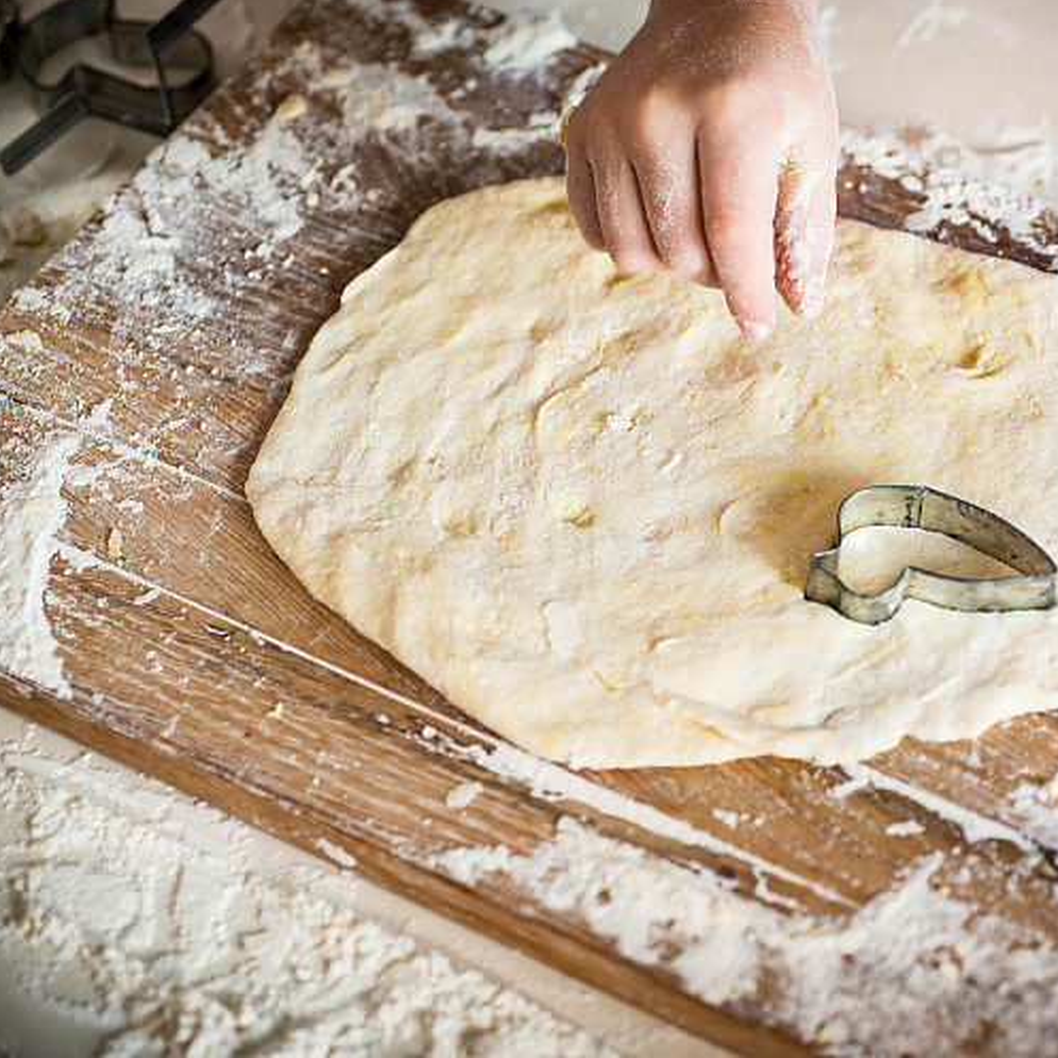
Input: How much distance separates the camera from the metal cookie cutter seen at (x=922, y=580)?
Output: The depth of the metal cookie cutter seen at (x=922, y=580) is 18.7 inches.
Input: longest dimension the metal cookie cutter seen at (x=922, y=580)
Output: Taking its longest dimension, the metal cookie cutter seen at (x=922, y=580) measures about 2.6 inches.
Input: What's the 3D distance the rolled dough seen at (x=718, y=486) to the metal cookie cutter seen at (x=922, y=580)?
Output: Straight-line distance, the rolled dough seen at (x=718, y=486) to the metal cookie cutter seen at (x=922, y=580): 2.6 inches.
